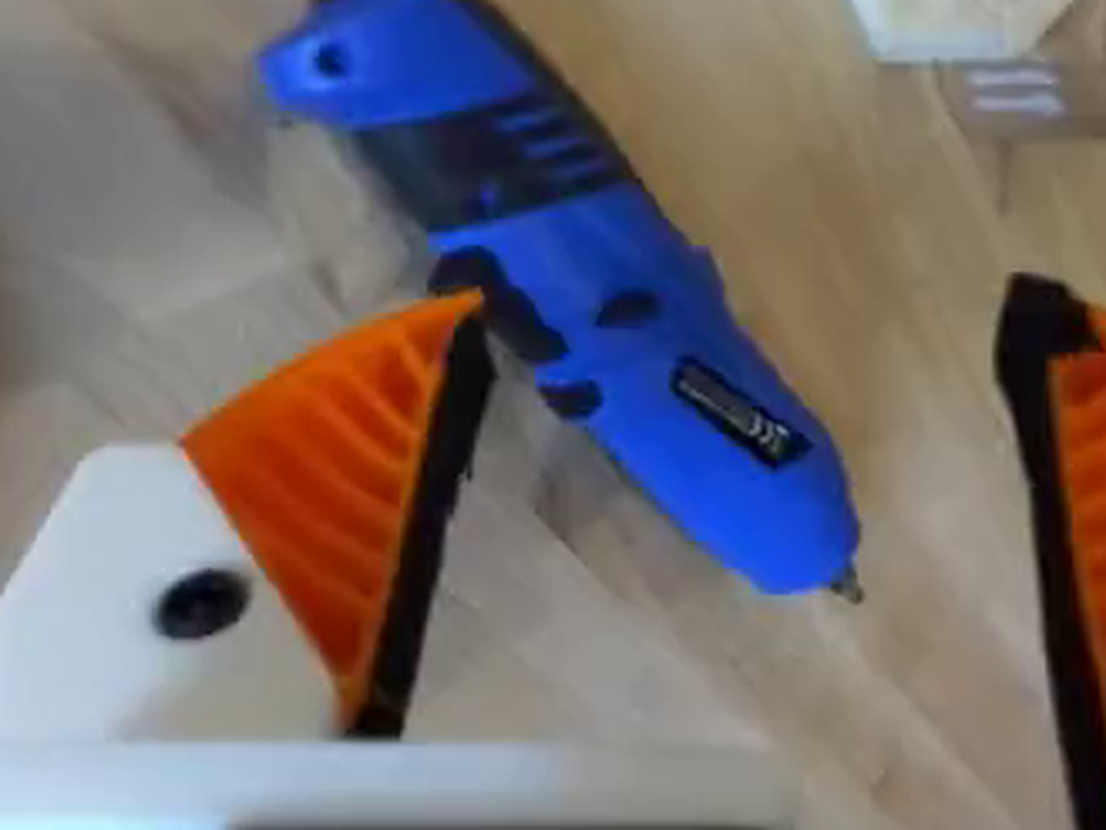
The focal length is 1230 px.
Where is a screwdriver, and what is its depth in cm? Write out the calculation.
Pixel: (569, 267)
Edge pixels: (517, 350), (666, 220)
Apparent size = sqrt((666 - 517)^2 + (350 - 220)^2) = 198 px
Physical size: about 4.4 cm
Depth = focal length * physical size / apparent size = 1230 * 4.4 / 198 = 27.3 cm
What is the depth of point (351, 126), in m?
0.251
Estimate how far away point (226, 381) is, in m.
0.262
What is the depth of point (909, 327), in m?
0.411
